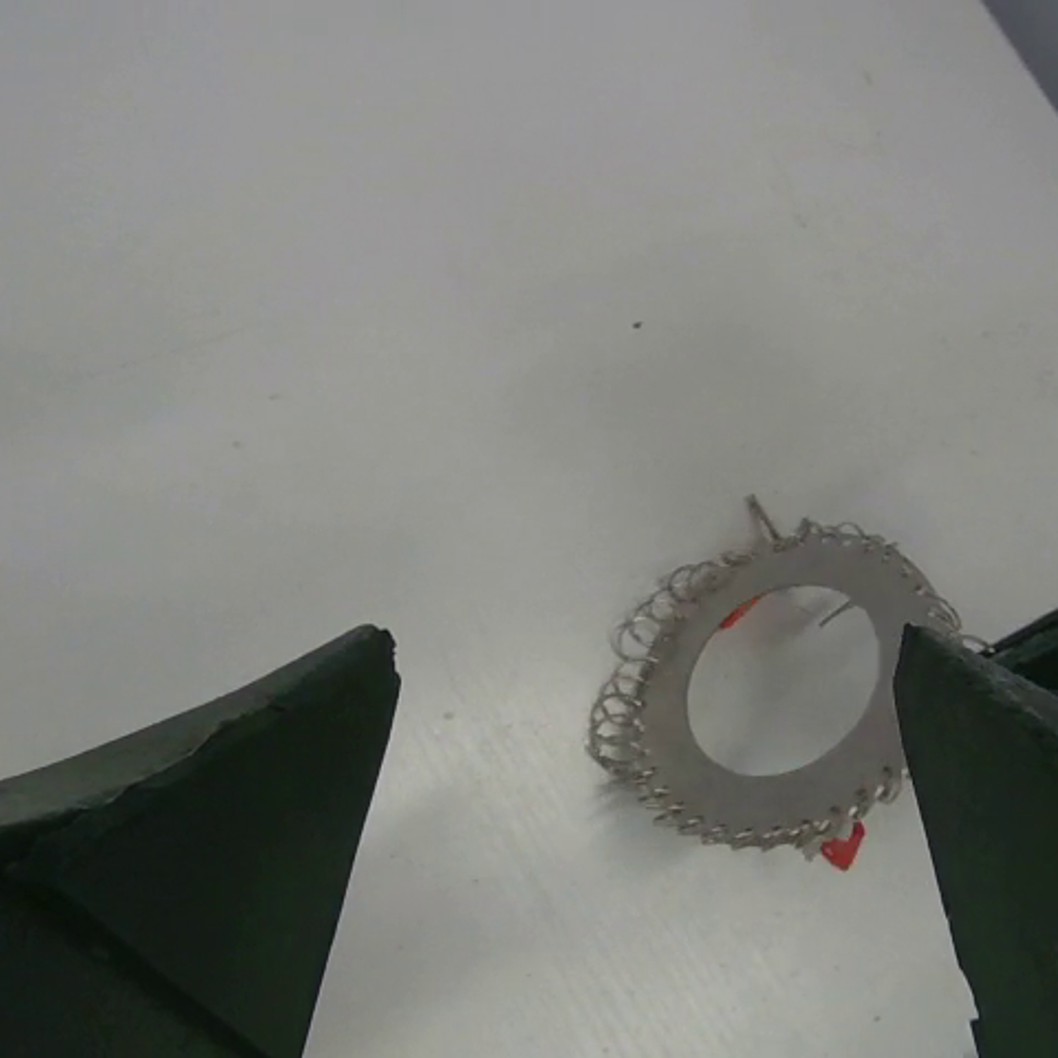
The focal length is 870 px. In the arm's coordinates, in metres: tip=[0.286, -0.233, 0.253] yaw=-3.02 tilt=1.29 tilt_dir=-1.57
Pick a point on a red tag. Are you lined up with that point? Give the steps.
Red tag: pixel (845, 858)
Spot straight below the gripper: (441, 782)
Gap right in the image ≈ 0.186 m
Gap up in the image ≈ -0.026 m
Image right, in the arm's axes = (cos(yaw), sin(yaw)) = (cos(-3.02), sin(-3.02)) = (-0.993, -0.121)
Image up, in the arm's axes = (-sin(yaw), cos(yaw)) = (0.121, -0.993)
Move = gap right * image right + gap up * image up = 0.186 * (-0.993, -0.121) + (-0.026) * (0.121, -0.993) = (-0.188, 0.003) m
Goal = tip + move = (0.286, -0.233) + (-0.188, 0.003) = (0.098, -0.230) m
Length of the move = sqrt((-0.188)^2 + 0.003^2) = 0.188 m
Lined up (within 0.02 m)? 0.188 >= 0.02, so no
